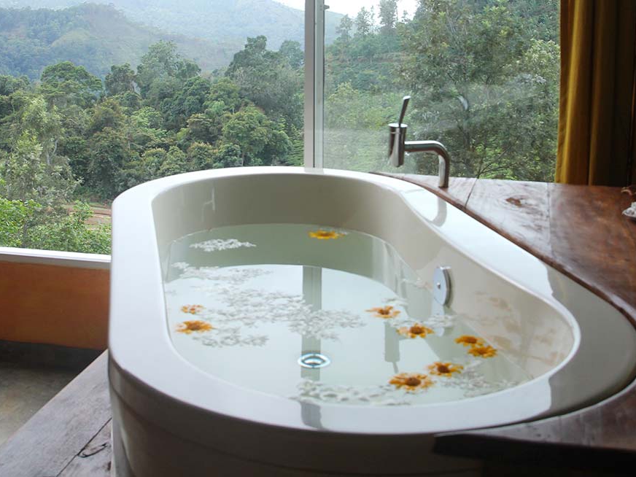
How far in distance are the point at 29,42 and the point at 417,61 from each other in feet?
5.17

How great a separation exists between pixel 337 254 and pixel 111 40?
1.42 meters

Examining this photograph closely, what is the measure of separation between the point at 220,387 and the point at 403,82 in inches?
80.7

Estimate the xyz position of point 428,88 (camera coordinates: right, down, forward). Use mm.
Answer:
(394, -534, 2977)

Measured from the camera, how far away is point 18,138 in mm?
3402

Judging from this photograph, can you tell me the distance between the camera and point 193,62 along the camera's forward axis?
3362 millimetres

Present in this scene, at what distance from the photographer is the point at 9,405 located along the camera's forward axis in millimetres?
2584

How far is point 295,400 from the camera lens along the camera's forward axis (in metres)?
1.12

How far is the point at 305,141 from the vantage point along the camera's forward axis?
313cm

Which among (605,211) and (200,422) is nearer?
(200,422)

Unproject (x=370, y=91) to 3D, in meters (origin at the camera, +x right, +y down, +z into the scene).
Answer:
(0.19, -0.54, 3.06)

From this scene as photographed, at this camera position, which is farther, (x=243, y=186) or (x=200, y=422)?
(x=243, y=186)

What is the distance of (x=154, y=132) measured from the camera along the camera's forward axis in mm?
3386

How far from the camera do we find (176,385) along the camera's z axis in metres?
1.16

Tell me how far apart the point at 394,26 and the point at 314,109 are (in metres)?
0.41

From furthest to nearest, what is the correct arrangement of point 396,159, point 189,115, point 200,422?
point 189,115 > point 396,159 > point 200,422

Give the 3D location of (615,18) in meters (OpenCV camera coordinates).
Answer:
(0.94, -0.70, 2.61)

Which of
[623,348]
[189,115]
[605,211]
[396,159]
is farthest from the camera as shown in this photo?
[189,115]

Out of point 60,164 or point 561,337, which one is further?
point 60,164

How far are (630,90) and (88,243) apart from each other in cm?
206

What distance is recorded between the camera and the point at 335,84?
3.08m

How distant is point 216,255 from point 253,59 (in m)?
1.01

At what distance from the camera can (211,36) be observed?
336 cm
